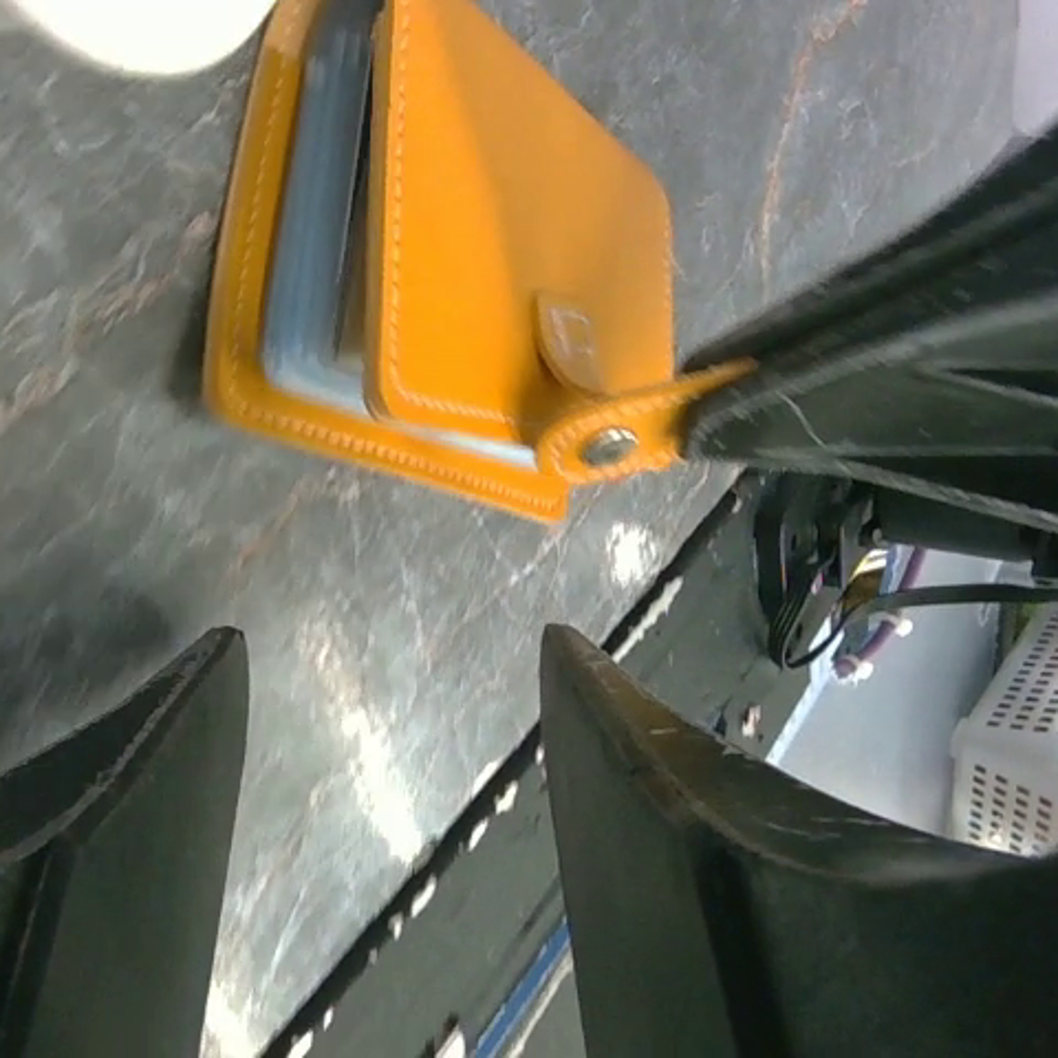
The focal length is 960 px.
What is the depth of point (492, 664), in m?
0.220
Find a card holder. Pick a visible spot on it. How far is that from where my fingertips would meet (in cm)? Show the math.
Where the fingertips would meet: pixel (390, 651), depth ≈ 14.9 cm
Card holder: pixel (444, 314), depth ≈ 14.1 cm
Ahead = object depth − fingertip depth = 14.1 − 14.9 = -0.8 cm
Right of the fingertips ≈ 0.8 cm
Down from the fingertips ≈ -5.1 cm
Distance = √(ahead² + right² + down²) = √((-0.8)² + 0.8² + (-5.1)²) = 5.2 cm
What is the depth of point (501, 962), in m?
0.245
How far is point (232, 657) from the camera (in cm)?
13.0
